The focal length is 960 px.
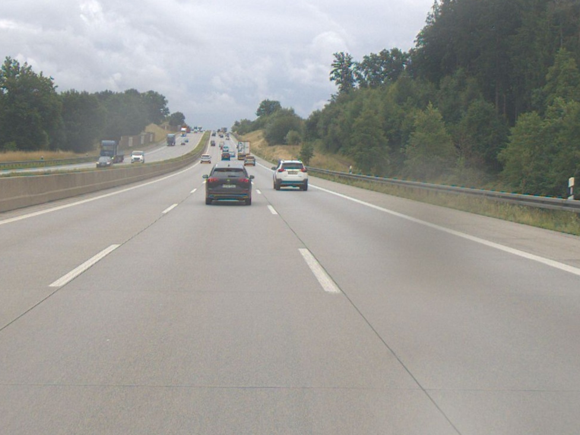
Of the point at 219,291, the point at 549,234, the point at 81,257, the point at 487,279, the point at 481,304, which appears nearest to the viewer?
the point at 481,304

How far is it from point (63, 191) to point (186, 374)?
3348 centimetres

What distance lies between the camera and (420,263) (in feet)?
51.0

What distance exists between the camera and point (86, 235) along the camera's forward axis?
2036cm

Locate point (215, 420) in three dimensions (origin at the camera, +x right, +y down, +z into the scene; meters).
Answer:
(-0.46, 1.18, 5.92)

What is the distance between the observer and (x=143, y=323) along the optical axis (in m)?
9.32

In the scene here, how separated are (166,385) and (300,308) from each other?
3908 millimetres

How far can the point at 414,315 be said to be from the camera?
33.2 ft

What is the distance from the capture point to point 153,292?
38.1ft

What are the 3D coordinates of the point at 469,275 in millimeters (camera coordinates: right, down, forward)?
(2596, 795, 14044)

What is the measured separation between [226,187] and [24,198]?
6888 mm

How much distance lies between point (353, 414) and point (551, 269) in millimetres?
9702

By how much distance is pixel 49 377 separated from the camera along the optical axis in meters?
6.90

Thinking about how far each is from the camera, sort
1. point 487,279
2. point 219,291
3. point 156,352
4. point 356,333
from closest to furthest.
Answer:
point 156,352 < point 356,333 < point 219,291 < point 487,279

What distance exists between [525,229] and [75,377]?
19.0m

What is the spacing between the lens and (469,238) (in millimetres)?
20952

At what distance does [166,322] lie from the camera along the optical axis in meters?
9.49

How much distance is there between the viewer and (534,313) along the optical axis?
10493mm

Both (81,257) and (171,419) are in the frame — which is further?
(81,257)

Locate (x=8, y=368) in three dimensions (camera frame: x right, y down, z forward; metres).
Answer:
(-2.10, 1.07, 7.13)

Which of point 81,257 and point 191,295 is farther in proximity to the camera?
point 81,257

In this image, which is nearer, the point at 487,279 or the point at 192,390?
the point at 192,390

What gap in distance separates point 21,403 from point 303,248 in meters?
11.7
